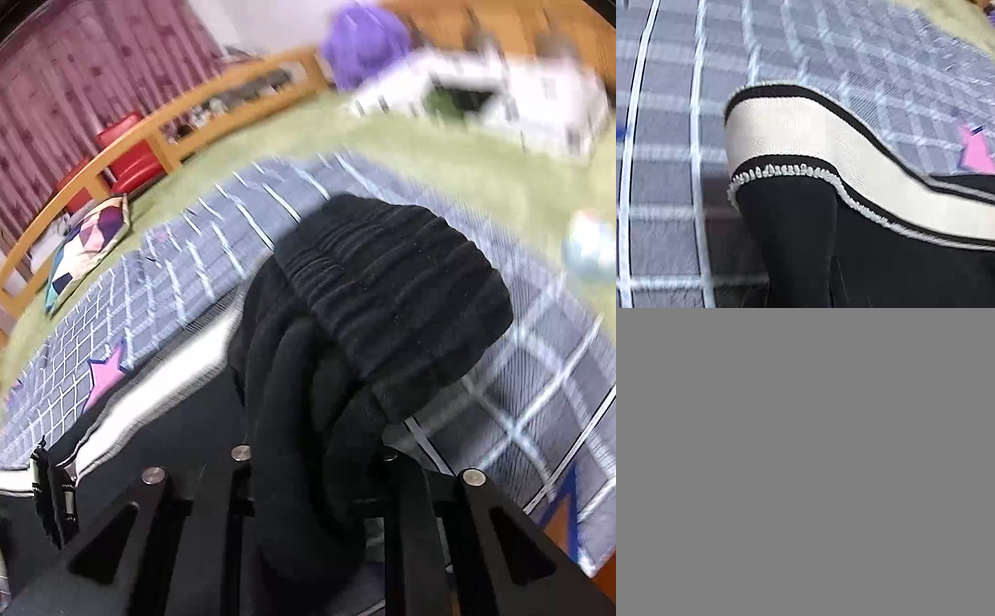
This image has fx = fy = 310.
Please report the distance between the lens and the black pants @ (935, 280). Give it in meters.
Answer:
Estimated at 0.186 meters.
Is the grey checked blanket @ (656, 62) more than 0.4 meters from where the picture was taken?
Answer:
No
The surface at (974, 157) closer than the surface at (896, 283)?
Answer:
No
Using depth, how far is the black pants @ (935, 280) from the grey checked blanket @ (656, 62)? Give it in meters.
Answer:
0.246 meters or so.
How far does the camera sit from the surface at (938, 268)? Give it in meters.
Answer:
Close to 0.192 meters.
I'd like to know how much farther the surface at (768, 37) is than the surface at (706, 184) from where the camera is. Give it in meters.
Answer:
About 0.094 meters.
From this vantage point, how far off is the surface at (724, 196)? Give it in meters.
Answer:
The surface at (724, 196) sits about 0.169 meters away.
